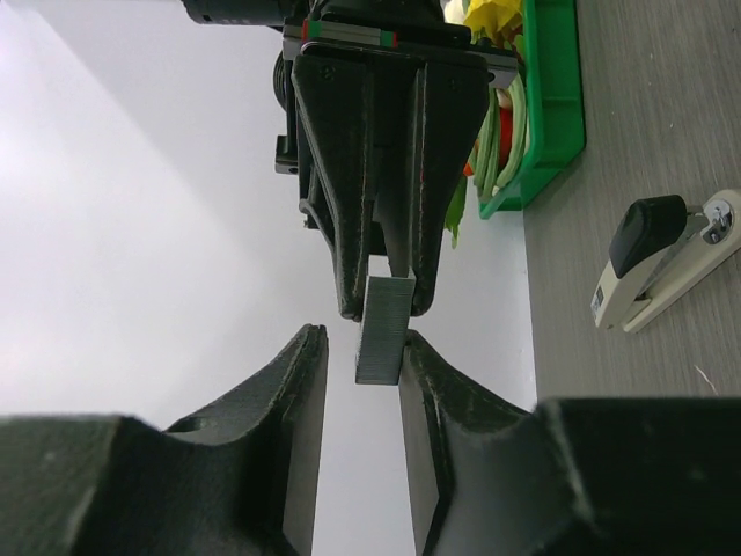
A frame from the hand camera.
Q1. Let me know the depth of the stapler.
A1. Close to 31.0 cm.

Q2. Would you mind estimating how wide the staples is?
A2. I'd say 1.2 cm.

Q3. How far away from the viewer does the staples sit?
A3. Its depth is about 12.1 cm.

